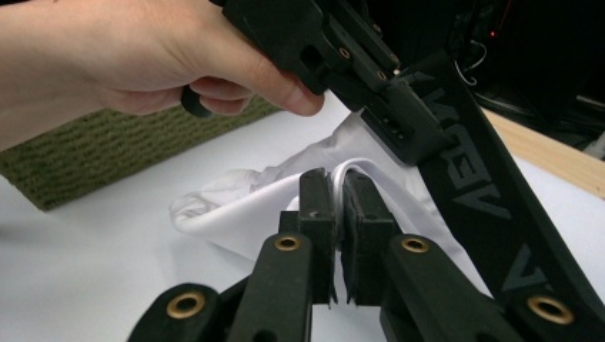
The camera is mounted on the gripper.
Operator: How far away from the viewer does the stiff black lettered waistband near (x=492, y=193) sit?
Robot: About 135 mm
Operator: Would you say the spot at (x=370, y=67) sits under 96 mm away from the camera? Reply YES or NO.
Robot: NO
Operator: checking depth order, the spot at (x=206, y=140) or the spot at (x=60, y=36) nearer the camera?
Robot: The spot at (x=60, y=36)
